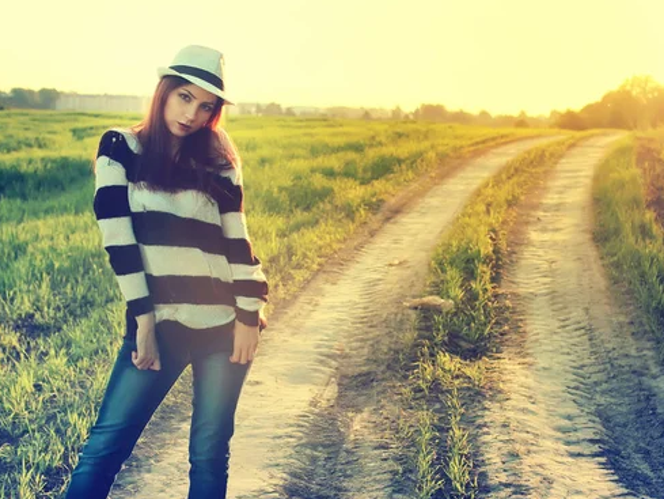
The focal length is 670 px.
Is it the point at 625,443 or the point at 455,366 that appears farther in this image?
the point at 455,366

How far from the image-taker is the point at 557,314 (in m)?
6.35

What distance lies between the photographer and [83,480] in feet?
7.76

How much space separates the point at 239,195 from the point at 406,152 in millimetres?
15853

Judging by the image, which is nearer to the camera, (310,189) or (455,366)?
(455,366)

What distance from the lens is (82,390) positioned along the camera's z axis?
465 cm

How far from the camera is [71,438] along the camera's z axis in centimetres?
406

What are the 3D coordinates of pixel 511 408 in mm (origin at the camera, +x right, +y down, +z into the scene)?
(1209, 1072, 4528)

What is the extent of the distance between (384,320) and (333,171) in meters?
8.94

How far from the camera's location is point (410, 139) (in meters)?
23.4

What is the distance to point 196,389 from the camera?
255 centimetres

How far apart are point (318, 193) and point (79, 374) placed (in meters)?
7.73

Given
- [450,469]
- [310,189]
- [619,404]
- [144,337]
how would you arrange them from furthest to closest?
[310,189]
[619,404]
[450,469]
[144,337]

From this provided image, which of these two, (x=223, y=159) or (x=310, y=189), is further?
(x=310, y=189)

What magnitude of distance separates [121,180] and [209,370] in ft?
2.53

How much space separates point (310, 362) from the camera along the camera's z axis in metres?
5.35

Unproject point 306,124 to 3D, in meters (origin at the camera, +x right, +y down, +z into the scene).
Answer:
(-1.45, -6.99, 37.38)

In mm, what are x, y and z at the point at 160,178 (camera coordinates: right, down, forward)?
(-610, -252, 2377)

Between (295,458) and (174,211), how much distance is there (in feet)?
6.95

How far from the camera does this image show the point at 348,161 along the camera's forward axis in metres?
16.6

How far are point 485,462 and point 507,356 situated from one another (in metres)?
1.68

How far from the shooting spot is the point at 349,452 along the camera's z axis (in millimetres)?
4096

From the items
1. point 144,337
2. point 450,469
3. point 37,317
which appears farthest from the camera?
point 37,317
